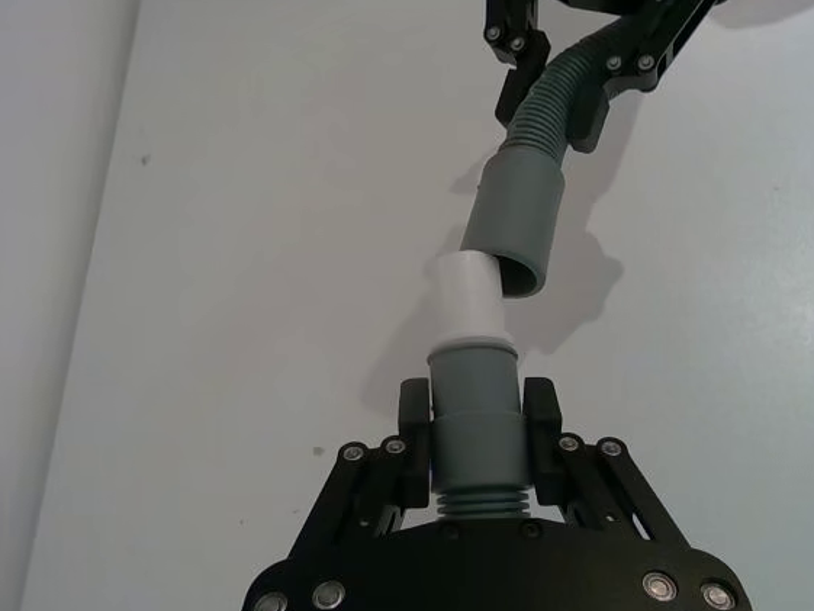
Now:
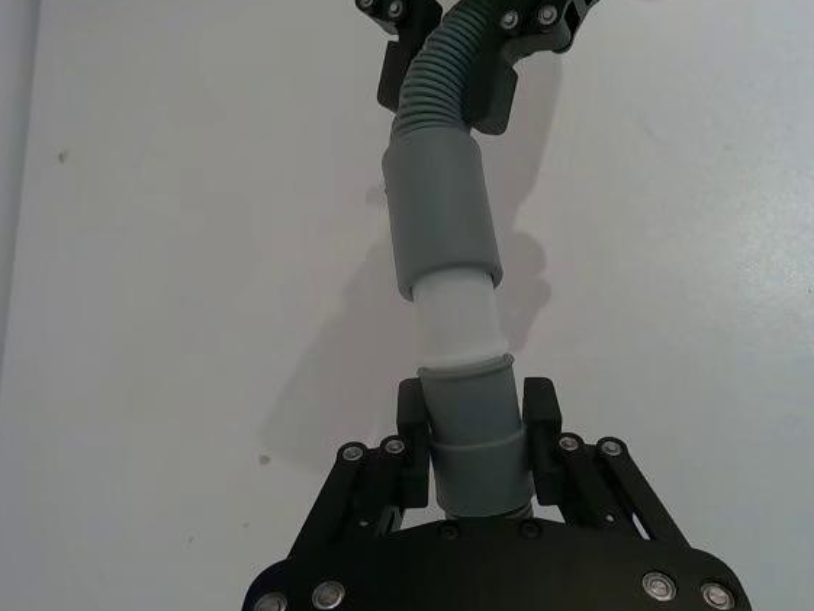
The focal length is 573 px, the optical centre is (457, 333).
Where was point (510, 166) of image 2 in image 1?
[576, 186]
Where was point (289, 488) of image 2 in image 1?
hidden
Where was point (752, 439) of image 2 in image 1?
[789, 455]
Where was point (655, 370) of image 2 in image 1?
[700, 384]
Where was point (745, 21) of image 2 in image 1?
[804, 74]
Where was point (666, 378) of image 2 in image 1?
[711, 391]
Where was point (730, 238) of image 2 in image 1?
[779, 269]
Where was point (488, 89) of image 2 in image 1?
[588, 109]
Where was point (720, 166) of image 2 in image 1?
[773, 203]
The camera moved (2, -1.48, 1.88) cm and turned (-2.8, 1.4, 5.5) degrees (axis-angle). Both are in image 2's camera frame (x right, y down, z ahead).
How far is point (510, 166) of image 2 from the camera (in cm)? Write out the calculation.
Match in image 1: (576, 186)
Lens distortion: small
With the camera's turn undone = (576, 186) rotated by (2.8, -1.4, -5.5) degrees = (547, 146)
Disparity in x = 547 - 510 = 37 px
Pixels from centre = 547 - 457 = 90 px
Depth = (focal length * move right - pixels from centre * move ahead) / disparity = (573 * 2 - 90 * 1.88) / 37 = (1146 - 169.2) / 37 = 976.8 / 37 = 26.4 cm
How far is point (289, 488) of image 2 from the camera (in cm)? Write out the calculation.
Match in image 1: hidden, so can't triangulate
Depth by eye ~ 23.7 cm
